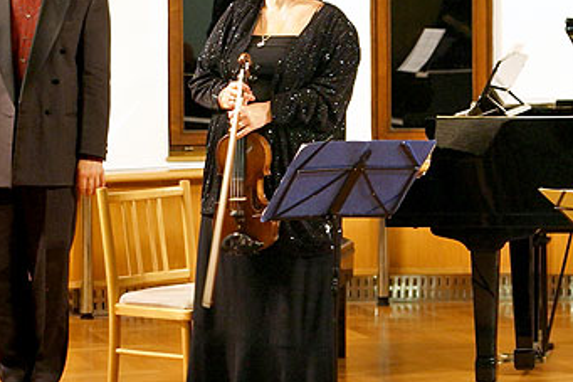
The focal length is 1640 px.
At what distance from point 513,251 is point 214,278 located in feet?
5.82

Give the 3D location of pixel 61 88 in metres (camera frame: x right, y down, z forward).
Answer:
(-0.74, -0.34, 5.41)

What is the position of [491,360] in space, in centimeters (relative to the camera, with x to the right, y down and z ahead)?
(69, 57, 549)

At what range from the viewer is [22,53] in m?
5.41

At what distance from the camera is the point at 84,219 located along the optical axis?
300 inches

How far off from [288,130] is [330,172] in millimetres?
454

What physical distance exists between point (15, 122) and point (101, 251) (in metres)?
2.32

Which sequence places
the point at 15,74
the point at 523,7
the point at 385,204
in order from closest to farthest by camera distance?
the point at 385,204
the point at 15,74
the point at 523,7

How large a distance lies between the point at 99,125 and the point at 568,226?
5.21 ft

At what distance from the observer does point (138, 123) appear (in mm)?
7829

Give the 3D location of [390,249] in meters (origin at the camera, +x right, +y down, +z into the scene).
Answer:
(0.51, 0.29, 7.98)

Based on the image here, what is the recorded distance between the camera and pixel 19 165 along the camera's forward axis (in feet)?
17.5

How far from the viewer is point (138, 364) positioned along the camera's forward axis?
6.36 m

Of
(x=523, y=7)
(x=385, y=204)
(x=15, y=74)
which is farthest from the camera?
(x=523, y=7)

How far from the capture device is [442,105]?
8.27 m

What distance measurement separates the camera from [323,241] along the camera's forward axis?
4.52 metres

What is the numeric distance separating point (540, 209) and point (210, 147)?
1.24m

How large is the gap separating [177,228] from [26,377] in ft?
7.47

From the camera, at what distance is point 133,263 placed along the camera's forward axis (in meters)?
5.46

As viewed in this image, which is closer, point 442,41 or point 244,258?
point 244,258

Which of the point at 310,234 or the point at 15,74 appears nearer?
the point at 310,234

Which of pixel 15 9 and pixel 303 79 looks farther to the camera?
pixel 15 9

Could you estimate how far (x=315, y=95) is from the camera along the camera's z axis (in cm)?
452
